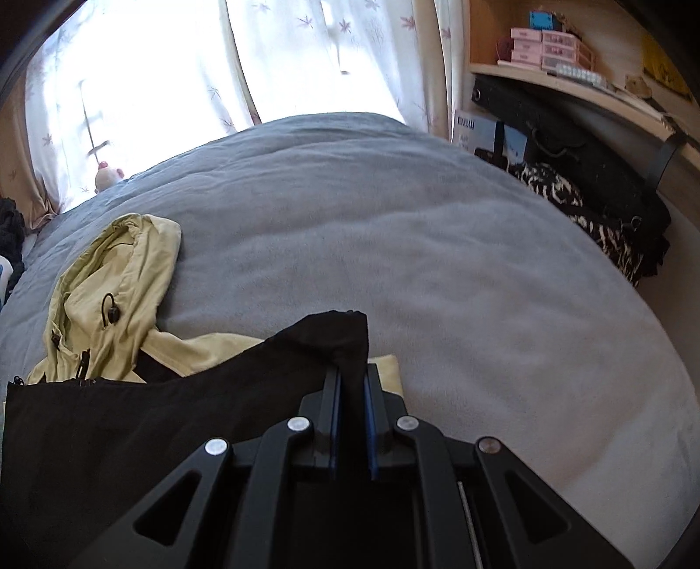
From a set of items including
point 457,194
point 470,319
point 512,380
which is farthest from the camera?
point 457,194

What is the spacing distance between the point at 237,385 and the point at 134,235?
1.114ft

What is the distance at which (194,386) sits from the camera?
0.479ft

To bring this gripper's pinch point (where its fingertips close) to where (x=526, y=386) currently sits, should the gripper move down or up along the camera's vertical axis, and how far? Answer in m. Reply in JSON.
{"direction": "down", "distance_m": 0.027}

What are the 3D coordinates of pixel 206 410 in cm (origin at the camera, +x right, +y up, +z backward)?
(-8.6, -6.5, -13.3)

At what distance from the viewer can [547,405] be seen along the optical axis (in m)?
0.147

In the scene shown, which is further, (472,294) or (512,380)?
(472,294)

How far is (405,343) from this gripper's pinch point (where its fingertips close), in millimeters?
80

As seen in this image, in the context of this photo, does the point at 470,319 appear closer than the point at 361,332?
No

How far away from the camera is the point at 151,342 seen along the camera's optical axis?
7.45 inches

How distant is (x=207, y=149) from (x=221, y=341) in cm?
74.7

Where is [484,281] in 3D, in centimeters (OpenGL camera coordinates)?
(12.8, 1.9, -23.5)

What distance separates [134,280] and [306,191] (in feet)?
0.856

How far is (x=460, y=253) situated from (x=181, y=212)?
0.414 m

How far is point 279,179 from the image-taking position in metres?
0.399

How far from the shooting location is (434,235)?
0.286 m

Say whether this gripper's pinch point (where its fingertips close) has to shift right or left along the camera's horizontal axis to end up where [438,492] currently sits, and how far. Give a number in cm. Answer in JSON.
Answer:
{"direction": "right", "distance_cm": 1.8}

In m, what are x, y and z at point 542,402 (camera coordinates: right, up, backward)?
(0.141, -0.075, -0.150)

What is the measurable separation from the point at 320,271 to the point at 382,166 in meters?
0.265

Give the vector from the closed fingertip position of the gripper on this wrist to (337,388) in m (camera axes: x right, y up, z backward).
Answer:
(-0.006, 0.004, 0.033)

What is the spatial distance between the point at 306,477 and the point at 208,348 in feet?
0.536

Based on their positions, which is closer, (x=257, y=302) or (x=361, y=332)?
(x=361, y=332)

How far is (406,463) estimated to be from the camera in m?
0.061

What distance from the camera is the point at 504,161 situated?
71.7 cm

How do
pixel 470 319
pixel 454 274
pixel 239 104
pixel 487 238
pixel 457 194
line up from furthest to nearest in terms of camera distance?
pixel 239 104
pixel 457 194
pixel 487 238
pixel 454 274
pixel 470 319

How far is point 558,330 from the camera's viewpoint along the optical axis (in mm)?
187

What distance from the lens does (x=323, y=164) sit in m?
0.430
